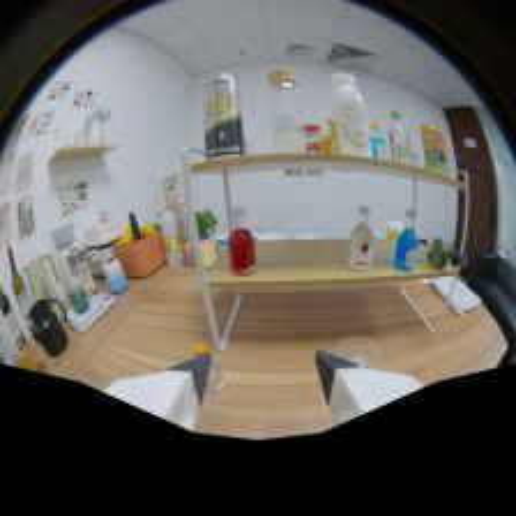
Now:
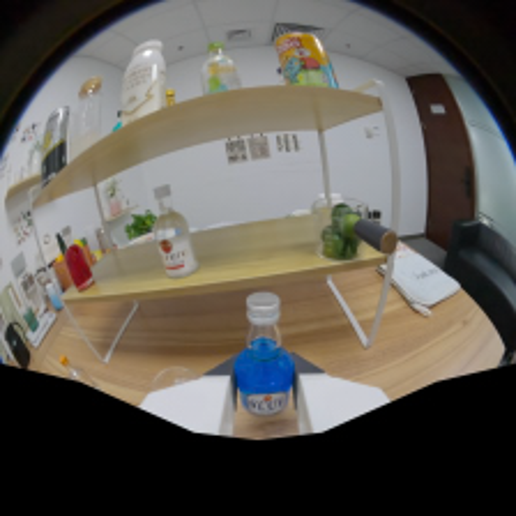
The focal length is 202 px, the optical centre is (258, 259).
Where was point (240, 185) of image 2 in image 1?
[293, 198]
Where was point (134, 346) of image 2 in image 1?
[255, 334]
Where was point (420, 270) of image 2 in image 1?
[457, 288]
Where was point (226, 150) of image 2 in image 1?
hidden
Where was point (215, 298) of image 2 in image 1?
[320, 296]
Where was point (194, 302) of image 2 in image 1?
[302, 298]
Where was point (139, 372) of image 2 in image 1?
[271, 356]
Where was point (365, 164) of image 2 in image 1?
[406, 192]
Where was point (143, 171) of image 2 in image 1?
hidden
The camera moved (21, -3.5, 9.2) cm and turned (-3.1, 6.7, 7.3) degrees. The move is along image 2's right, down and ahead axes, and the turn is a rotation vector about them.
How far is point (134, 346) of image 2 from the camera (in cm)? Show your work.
Same point in image 1: (255, 334)
Lens distortion: too large to triangulate
Depth ≈ 31.6 cm
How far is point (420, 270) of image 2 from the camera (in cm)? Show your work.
Same point in image 1: (457, 288)
Lens distortion: too large to triangulate
Depth ≈ 36.6 cm
